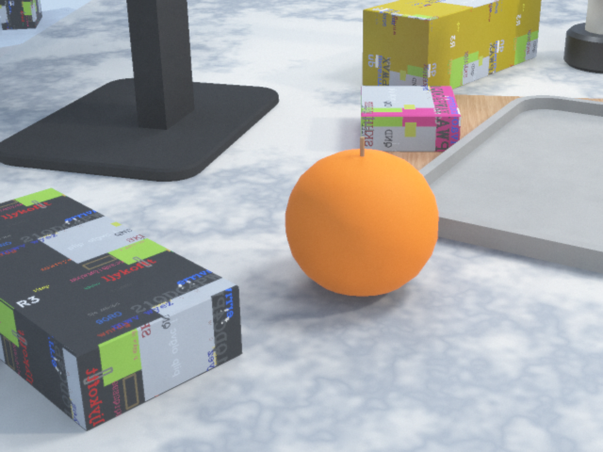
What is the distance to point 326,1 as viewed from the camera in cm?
125.0

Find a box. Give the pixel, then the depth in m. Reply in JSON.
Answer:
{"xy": [105, 310], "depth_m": 0.412}

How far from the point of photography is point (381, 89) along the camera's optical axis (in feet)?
2.46

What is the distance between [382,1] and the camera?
1.24 m

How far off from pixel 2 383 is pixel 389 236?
0.648ft

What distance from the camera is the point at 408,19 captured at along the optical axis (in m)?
0.81

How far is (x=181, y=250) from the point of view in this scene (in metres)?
0.55

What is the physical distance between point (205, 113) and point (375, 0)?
0.56 m

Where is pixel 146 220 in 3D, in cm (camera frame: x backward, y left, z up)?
(-59.5, 10.0, 0.3)

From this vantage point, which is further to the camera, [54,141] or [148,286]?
[54,141]

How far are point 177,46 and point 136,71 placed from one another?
4.0 cm

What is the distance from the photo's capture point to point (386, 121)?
27.20 inches

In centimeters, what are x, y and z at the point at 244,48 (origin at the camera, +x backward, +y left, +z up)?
(-101.5, 6.3, 19.6)

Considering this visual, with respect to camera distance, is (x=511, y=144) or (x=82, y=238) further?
(x=511, y=144)

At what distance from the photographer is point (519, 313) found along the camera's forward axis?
0.48 metres

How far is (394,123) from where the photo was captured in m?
0.69

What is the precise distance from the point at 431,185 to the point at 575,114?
20.6 centimetres
